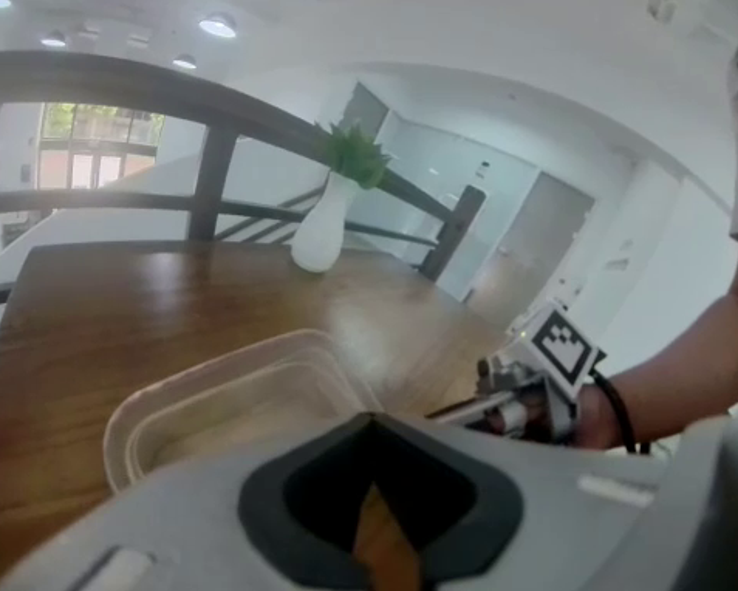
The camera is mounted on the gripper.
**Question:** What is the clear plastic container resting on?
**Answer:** The wooden table

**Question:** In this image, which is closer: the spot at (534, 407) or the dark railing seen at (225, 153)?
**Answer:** The spot at (534, 407)

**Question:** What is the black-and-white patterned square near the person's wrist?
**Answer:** A fiducial marker tag

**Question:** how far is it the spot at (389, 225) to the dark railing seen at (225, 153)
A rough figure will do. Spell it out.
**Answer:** Four hundred fourteen centimetres

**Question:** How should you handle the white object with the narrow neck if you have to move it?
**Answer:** Gently, keeping it upright

